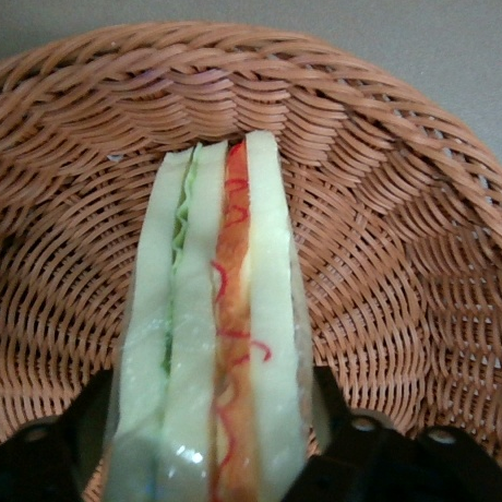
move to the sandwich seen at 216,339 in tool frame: Left by 0.4 cm, up by 3.2 cm and back by 3.8 cm.
